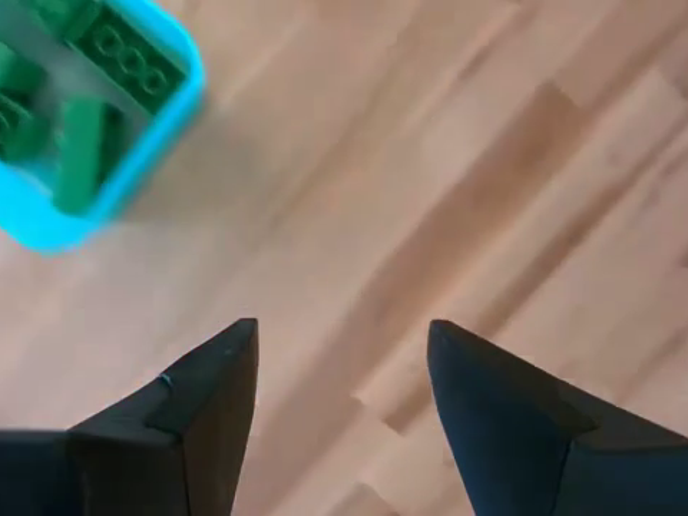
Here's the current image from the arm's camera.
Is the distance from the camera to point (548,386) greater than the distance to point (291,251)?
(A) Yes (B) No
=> (B)
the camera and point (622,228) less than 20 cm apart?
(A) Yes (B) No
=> (B)
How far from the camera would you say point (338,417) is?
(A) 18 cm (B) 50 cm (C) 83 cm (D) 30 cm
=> (D)
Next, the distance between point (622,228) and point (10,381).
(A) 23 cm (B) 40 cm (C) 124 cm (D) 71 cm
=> (B)
